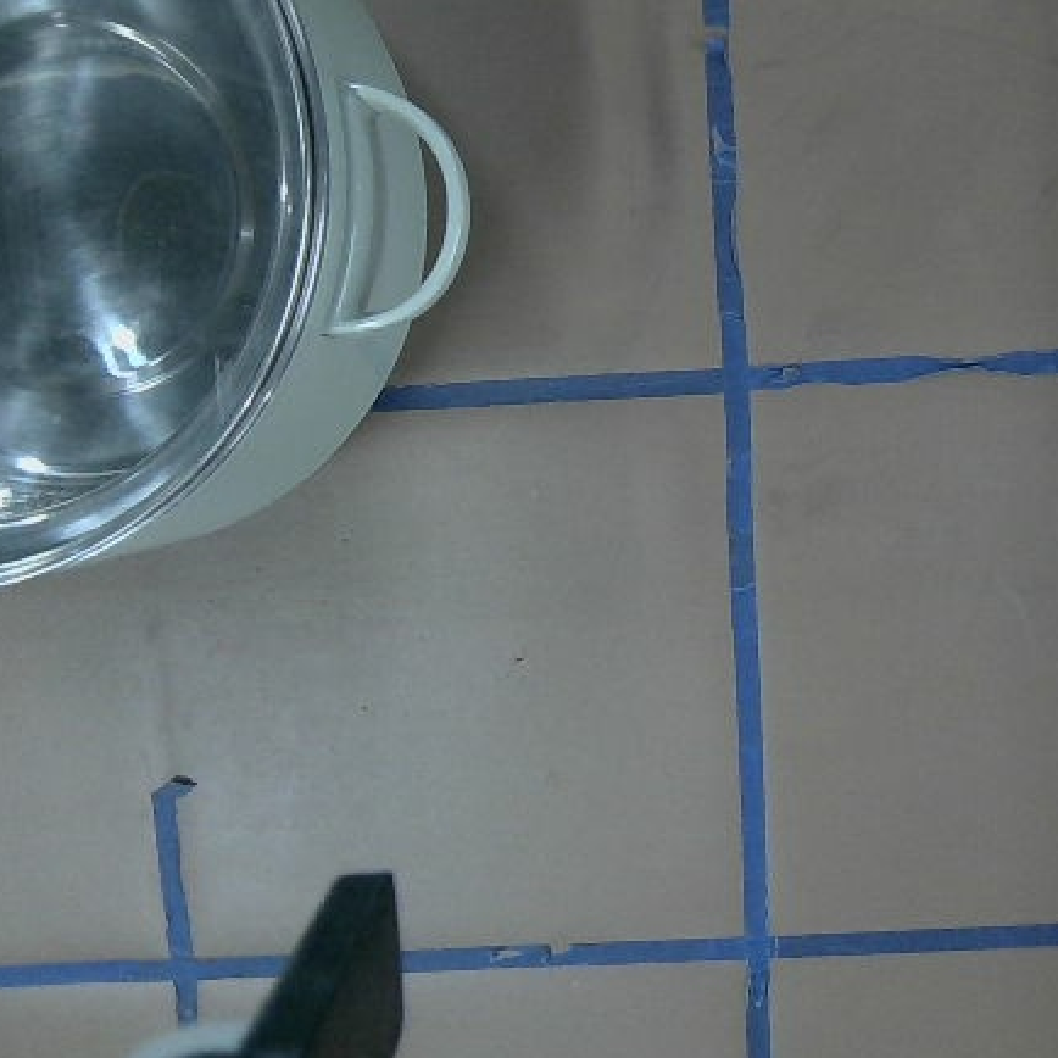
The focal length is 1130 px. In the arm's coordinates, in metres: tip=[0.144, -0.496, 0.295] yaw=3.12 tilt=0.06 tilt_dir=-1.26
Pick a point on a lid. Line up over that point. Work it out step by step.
Lid: at (91, 130)
Where the gripper would land: (699, 587)
Offset right in the picture ≈ -0.211 m
Offset up in the picture ≈ 0.174 m
Picture right, in the arm's axes = (cos(yaw), sin(yaw)) = (cos(3.12), sin(3.12)) = (-1.000, 0.022)
Picture up, in the arm's axes = (-sin(yaw), cos(yaw)) = (-0.022, -1.000)
Move = offset right × picture right + offset up × picture up = -0.211 × (-1.000, 0.022) + 0.174 × (-0.022, -1.000) = (0.207, -0.179) m
Goal = tip + move = (0.144, -0.496) + (0.207, -0.179) = (0.351, -0.675) m
Length of the move = √(0.207² + (-0.179)²) = 0.274 m
Lined up before the move (within 0.02 m)? 0.274 ≥ 0.02, so no
